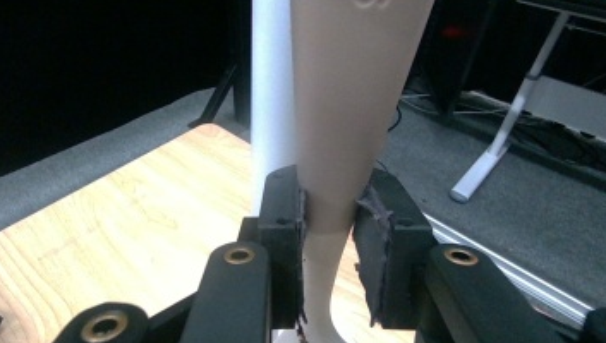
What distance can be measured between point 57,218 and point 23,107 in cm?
87.6

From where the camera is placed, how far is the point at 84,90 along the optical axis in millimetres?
1244

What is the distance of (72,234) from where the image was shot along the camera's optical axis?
469 mm

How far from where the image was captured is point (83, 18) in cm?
112.8

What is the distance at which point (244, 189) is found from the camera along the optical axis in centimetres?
55.3

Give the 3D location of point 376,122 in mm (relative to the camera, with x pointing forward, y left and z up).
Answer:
(75, -15, 10)

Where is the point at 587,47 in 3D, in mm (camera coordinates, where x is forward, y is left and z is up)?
(1476, -1097, 479)

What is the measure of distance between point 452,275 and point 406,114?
1.93m

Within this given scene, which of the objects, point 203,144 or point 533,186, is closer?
point 203,144

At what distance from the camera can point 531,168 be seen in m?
1.62

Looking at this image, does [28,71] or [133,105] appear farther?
[133,105]

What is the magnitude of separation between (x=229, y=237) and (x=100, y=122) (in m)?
1.11

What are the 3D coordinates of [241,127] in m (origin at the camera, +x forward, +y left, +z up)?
(1.670, 0.277, 0.195)

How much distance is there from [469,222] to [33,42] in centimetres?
152.5

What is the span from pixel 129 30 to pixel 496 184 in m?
1.50

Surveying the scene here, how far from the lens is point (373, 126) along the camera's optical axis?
7.5 cm

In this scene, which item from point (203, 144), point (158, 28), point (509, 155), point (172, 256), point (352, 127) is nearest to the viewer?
point (352, 127)

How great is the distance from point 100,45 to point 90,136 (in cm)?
33.5

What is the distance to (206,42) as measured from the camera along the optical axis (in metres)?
1.51

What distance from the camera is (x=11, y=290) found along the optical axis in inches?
15.90

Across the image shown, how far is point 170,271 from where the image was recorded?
0.44 m

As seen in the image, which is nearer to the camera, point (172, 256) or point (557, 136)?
point (172, 256)

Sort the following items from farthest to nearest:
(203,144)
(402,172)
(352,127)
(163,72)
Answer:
1. (402,172)
2. (163,72)
3. (203,144)
4. (352,127)
